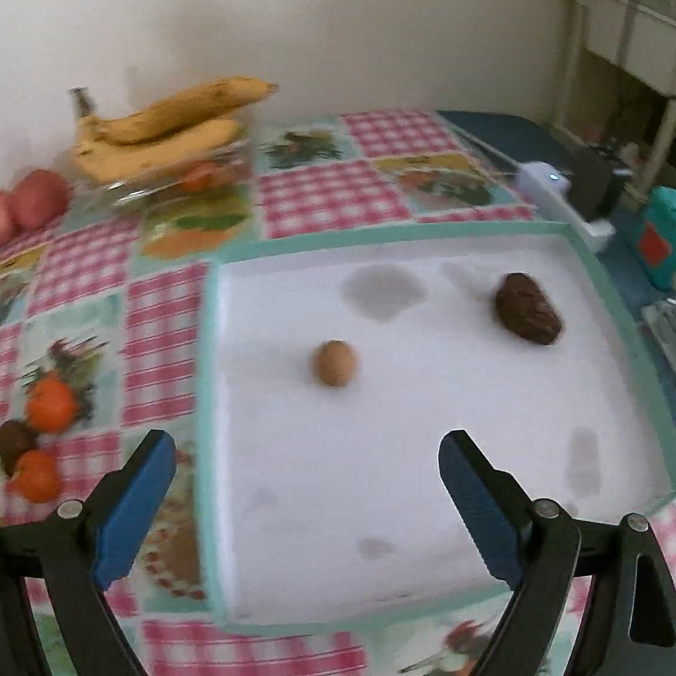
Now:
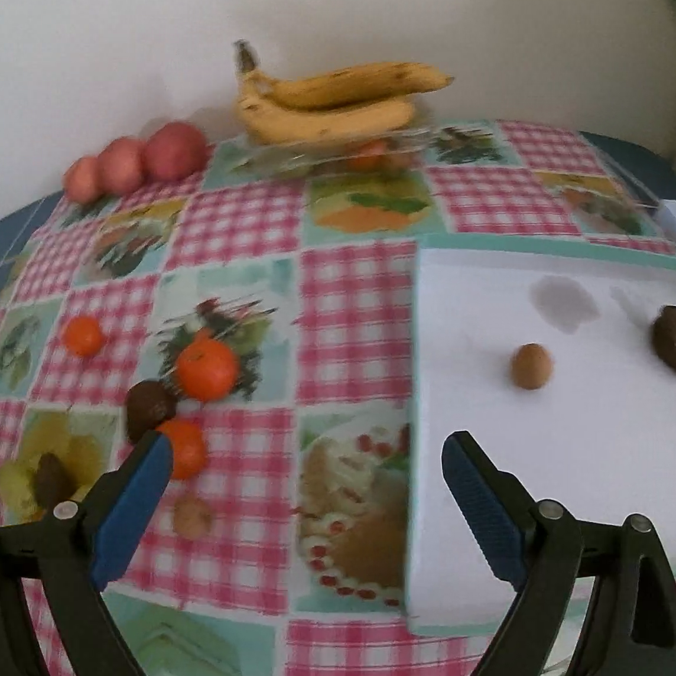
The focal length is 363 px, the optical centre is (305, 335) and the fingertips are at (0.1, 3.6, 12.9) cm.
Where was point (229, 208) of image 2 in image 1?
[77, 250]
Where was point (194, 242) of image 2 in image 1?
[48, 288]
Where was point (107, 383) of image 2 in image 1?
out of view
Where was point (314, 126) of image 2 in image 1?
[137, 161]
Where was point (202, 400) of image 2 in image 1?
[54, 433]
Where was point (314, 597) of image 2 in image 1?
[156, 599]
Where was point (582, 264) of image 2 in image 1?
[407, 247]
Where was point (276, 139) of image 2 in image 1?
[106, 180]
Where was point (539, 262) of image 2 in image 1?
[355, 254]
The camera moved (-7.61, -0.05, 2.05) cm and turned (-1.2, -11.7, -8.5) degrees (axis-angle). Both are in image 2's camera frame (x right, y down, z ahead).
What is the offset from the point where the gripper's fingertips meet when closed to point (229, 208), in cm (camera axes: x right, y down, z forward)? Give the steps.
Same point in image 1: (77, 250)
Lens distortion: too large to triangulate
Depth by eye ~ 32.6 cm
Right of the camera ~ -7.2 cm
Down from the camera ~ -12.1 cm
From the fingertips = (right, down, depth) - fingertips = (-7.2, -12.1, 32.6) - (0.1, 3.6, 12.9) = (-7.3, -15.7, 19.7) cm
If I closed now, would that point be between the fingertips? no
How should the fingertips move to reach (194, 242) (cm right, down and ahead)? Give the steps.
Same point in image 1: (48, 288)
Lens distortion: too large to triangulate
Depth by eye ~ 30.5 cm
Right of the camera ~ -9.8 cm
Down from the camera ~ -8.3 cm
From the fingertips = (right, down, depth) - fingertips = (-9.8, -8.3, 30.5) - (0.1, 3.6, 12.9) = (-9.9, -11.9, 17.6) cm
If I closed now, would that point be between the fingertips? no
